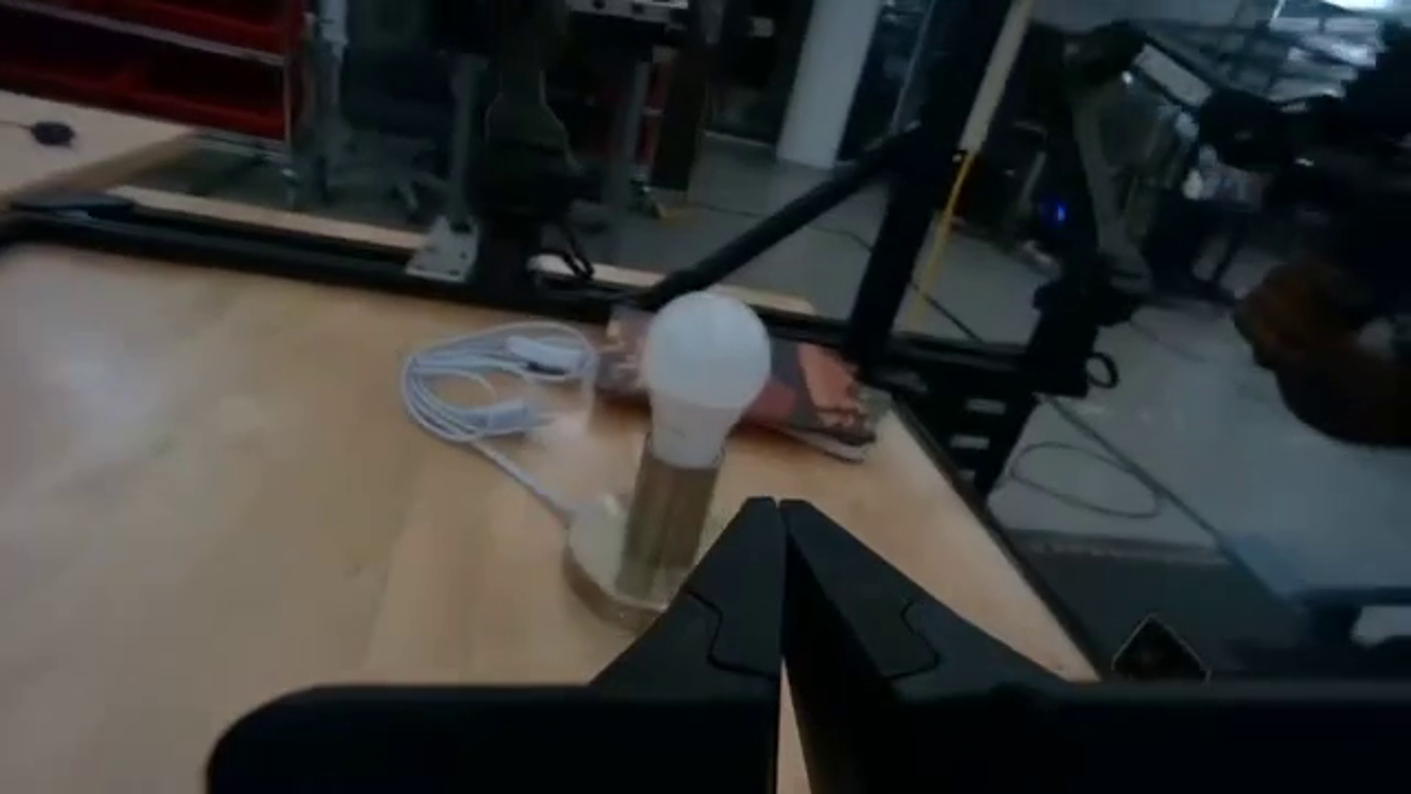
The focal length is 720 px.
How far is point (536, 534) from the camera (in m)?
0.39
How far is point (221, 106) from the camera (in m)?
2.70
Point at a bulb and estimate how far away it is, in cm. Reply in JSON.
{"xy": [708, 338], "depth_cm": 31.6}
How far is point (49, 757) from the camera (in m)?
0.24
